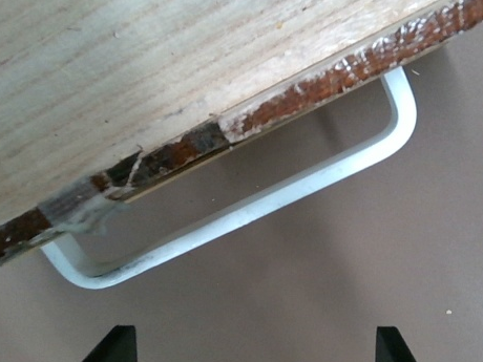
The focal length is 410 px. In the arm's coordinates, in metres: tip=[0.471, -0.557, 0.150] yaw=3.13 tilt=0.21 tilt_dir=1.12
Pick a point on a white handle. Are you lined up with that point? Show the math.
White handle: pixel (89, 274)
Where the gripper would land: (288, 211)
Offset right in the picture ≈ -0.076 m
Offset up in the picture ≈ 0.020 m (as if seen from straight overhead; perspective puts the point's pixel below the landing spot)
Picture right, in the arm's axes = (cos(yaw), sin(yaw)) = (cos(3.13), sin(3.13)) = (-1.000, 0.012)
Picture up, in the arm's axes = (-sin(yaw), cos(yaw)) = (-0.012, -1.000)
Move = offset right × picture right + offset up × picture up = -0.076 × (-1.000, 0.012) + 0.020 × (-0.012, -1.000) = (0.076, -0.021) m
Goal = tip + move = (0.471, -0.557) + (0.076, -0.021) = (0.547, -0.578) m
Distance to move = √(0.076² + (-0.021)²) = 0.079 m
Lined up (within 0.02 m)? 0.079 ≥ 0.02, so no
